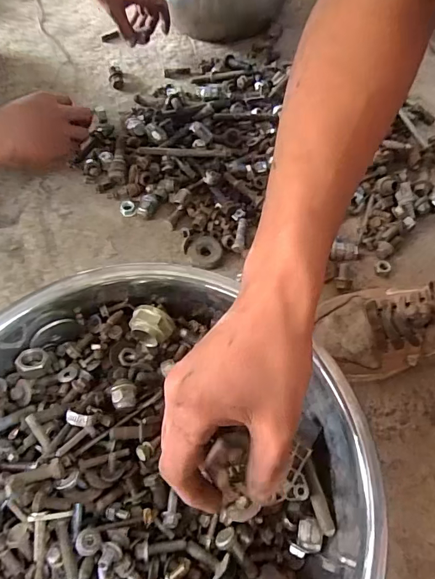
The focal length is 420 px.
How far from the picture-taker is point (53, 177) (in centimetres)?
58.7

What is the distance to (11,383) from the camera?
0.365 m

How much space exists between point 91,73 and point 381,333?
2.082 ft

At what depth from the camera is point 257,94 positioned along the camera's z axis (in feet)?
2.226

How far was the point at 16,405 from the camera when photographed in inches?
14.03

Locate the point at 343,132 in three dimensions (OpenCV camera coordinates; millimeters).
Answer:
(73, -92, 244)

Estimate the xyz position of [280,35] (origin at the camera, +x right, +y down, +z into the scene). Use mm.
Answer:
(115, -468, 771)

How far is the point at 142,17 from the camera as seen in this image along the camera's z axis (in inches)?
28.01

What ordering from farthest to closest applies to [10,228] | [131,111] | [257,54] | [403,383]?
[257,54]
[131,111]
[10,228]
[403,383]

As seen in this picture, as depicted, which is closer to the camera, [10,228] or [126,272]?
[126,272]

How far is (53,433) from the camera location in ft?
1.131

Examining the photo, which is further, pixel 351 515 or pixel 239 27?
pixel 239 27

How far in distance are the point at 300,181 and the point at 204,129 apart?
0.404m

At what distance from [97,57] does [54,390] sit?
61.8 centimetres

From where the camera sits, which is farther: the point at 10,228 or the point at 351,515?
the point at 10,228

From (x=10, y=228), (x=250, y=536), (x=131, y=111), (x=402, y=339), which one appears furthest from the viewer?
(x=131, y=111)

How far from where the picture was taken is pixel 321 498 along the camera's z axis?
1.132 feet

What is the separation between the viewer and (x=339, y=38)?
0.798 feet

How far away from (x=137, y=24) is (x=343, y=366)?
2.182ft

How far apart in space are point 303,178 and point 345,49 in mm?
78

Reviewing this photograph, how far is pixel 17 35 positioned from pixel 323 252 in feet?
2.573

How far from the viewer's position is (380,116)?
0.258 metres
